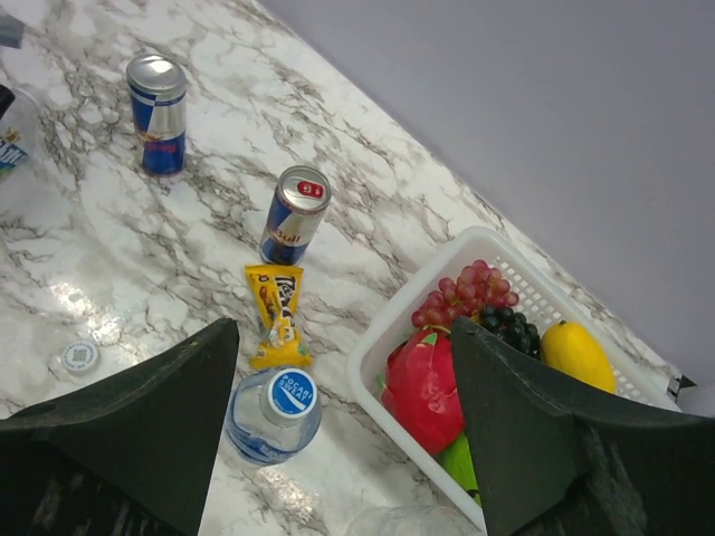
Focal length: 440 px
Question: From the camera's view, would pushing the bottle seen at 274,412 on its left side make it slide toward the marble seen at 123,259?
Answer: no

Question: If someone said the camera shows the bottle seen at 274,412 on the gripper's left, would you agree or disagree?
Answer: agree

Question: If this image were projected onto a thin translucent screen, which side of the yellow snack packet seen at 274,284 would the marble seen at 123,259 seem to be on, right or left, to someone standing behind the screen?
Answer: right

